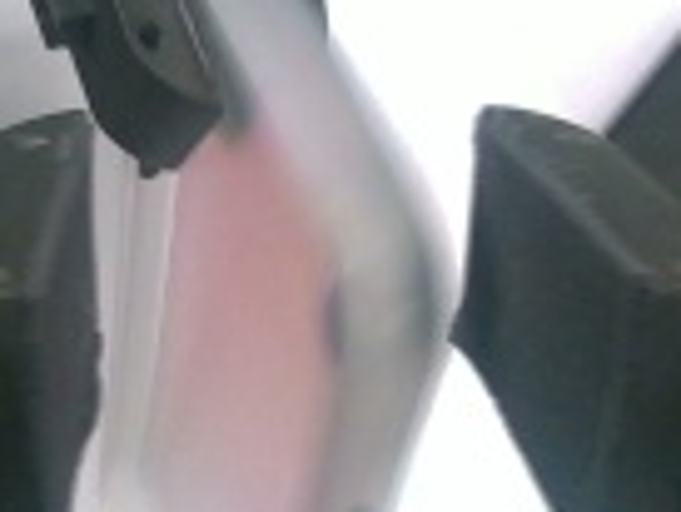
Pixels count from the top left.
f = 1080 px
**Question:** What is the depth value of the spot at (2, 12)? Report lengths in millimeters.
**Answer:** About 386 millimeters

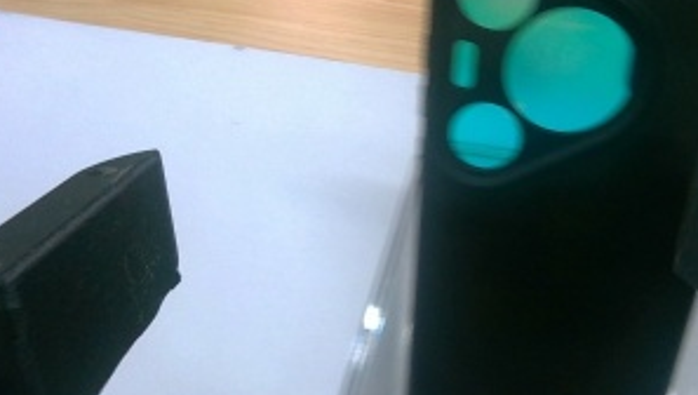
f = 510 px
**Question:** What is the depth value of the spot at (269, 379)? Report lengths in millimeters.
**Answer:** About 212 millimeters

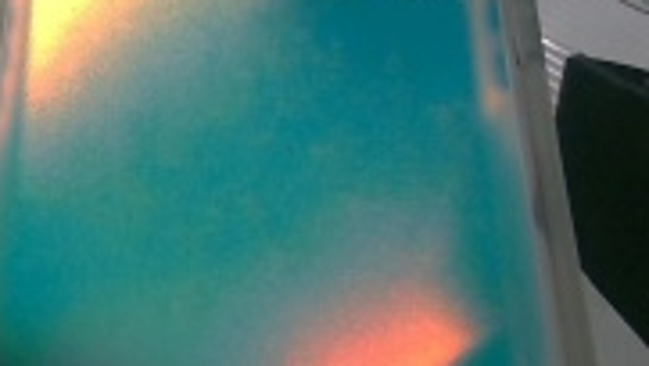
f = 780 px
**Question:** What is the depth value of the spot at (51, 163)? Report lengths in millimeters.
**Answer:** About 84 millimeters

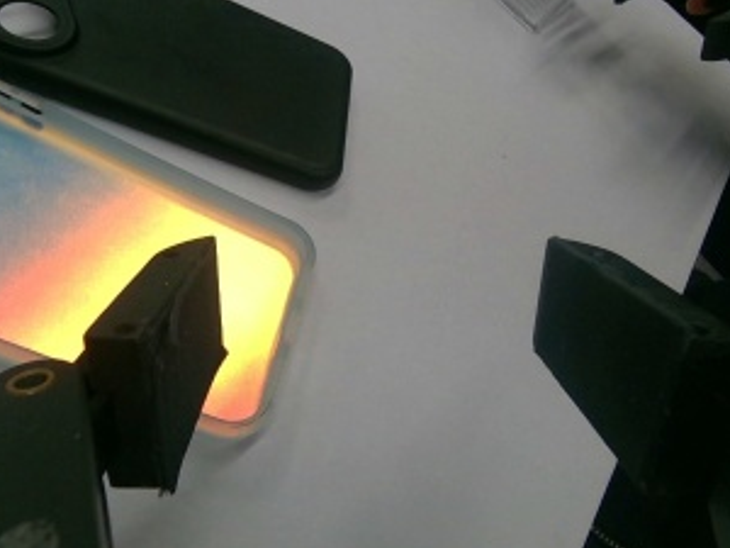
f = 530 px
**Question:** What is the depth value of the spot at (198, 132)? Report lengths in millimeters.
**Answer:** About 177 millimeters

